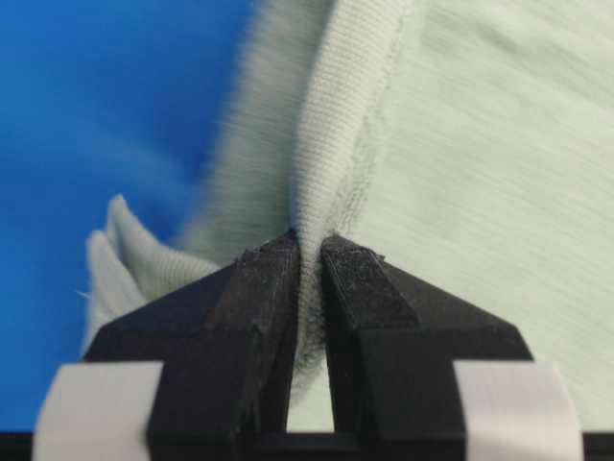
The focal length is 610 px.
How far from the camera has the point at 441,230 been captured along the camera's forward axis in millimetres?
192

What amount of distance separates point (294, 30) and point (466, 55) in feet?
0.17

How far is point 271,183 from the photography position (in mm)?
184

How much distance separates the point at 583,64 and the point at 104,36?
0.14m

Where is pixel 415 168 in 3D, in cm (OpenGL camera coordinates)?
(3.6, 1.8, -18.6)

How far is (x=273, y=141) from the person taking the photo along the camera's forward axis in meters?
0.18

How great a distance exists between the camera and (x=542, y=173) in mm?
188

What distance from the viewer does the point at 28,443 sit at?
0.285ft

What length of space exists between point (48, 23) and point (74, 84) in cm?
1.9

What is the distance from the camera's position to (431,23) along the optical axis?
0.581ft

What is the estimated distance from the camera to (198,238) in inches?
7.44

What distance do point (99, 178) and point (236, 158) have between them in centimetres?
4.4

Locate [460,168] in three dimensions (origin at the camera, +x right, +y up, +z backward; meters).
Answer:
(0.051, 0.018, -0.188)

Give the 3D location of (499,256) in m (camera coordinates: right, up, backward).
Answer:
(0.064, -0.010, -0.193)

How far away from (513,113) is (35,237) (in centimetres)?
15.5

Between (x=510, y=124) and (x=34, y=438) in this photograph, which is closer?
(x=34, y=438)

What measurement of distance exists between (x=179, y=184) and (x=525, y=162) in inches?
4.19

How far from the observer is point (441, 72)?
0.18 m

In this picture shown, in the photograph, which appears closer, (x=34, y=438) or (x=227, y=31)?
(x=34, y=438)

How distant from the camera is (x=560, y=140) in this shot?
0.18m
